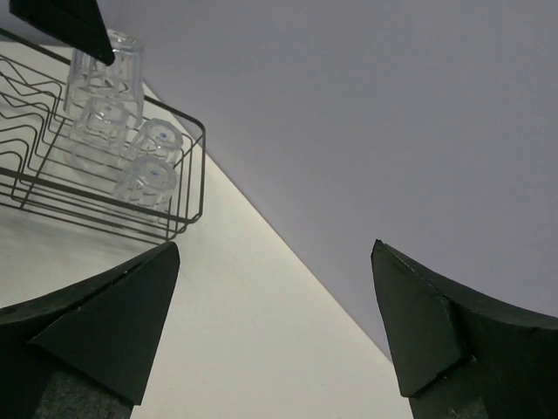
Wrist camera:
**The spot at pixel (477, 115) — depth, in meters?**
0.508 m.

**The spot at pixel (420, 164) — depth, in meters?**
0.569 m.

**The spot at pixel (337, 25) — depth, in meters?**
0.565 m.

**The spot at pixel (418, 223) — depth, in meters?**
0.600 m.

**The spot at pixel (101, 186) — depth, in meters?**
0.555 m.

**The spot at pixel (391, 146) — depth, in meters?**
0.583 m.

